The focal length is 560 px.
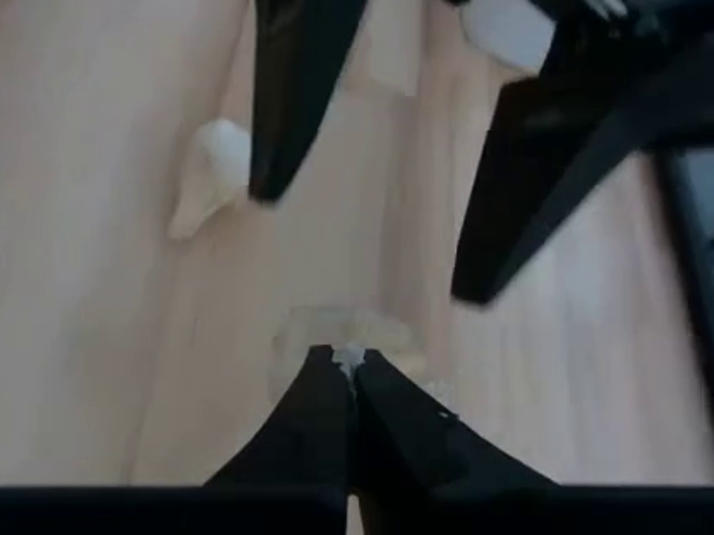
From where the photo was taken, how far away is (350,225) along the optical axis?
0.34 metres

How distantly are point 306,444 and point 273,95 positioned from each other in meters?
0.07

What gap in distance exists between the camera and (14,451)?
0.666 ft

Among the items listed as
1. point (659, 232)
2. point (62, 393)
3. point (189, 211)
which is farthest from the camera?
point (659, 232)

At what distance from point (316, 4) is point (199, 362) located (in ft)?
0.63

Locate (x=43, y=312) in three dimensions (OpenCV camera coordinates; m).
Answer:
(-0.137, 0.020, 0.230)

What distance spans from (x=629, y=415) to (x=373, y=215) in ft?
0.71

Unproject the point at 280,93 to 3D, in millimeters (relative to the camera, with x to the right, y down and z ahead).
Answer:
(-15, -33, 106)

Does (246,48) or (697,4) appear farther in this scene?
(246,48)

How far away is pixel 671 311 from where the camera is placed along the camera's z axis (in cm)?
46.0

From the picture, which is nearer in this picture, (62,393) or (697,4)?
(697,4)

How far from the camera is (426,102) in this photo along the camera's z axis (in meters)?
0.42

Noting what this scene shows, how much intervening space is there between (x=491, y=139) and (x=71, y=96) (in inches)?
8.95

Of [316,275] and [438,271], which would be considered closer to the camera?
[316,275]

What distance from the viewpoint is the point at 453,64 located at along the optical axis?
1.505 ft

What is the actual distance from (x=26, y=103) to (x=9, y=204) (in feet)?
0.20

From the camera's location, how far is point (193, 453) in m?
0.24

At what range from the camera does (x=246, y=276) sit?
286mm

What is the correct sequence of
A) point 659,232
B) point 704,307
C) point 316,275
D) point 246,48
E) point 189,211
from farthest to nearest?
point 659,232
point 704,307
point 246,48
point 316,275
point 189,211

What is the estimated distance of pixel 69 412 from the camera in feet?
0.72

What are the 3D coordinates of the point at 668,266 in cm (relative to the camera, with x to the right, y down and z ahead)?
(25.2, 0.0, 48.3)

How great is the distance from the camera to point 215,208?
0.27m

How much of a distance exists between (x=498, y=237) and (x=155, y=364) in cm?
17.1
